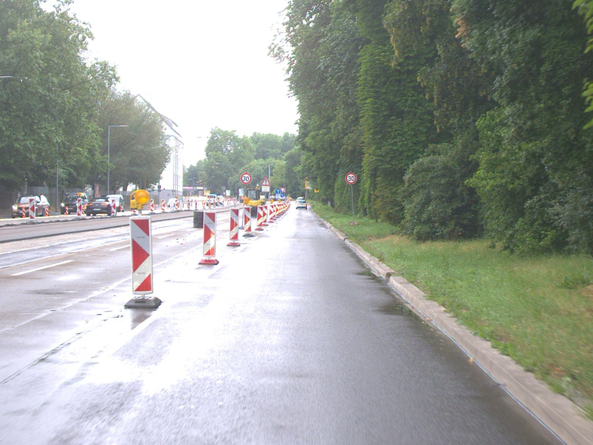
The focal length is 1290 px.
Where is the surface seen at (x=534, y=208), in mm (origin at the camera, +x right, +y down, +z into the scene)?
(5478, -315, 29543)

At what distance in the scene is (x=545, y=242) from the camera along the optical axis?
26.8 m

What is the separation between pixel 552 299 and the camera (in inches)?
644

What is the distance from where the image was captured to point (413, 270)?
86.9 ft

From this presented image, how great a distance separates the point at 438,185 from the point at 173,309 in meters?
22.0

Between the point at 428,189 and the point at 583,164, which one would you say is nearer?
the point at 583,164

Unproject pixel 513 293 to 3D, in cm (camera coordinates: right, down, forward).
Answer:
(292, 95, 1724)

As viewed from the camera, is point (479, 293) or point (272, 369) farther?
point (479, 293)

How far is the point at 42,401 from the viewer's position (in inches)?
380

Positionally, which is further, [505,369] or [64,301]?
[64,301]

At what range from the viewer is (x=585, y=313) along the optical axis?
1484 cm

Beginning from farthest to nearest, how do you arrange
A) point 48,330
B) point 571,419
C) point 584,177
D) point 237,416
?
1. point 584,177
2. point 48,330
3. point 237,416
4. point 571,419

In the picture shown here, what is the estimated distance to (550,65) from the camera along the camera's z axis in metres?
22.0

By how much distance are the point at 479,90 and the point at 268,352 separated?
1046 inches

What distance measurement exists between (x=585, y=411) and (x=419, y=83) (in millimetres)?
36219

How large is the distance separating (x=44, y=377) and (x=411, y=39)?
26.5 meters

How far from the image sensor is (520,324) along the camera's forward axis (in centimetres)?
1385

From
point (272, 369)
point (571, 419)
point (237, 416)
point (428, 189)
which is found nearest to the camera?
point (571, 419)

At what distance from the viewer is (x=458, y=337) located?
14.6 metres

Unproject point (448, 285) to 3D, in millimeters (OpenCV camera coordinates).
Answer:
(2252, 931, 19009)

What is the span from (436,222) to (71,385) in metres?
29.2

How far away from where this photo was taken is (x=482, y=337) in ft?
44.0

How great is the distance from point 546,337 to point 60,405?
4949mm
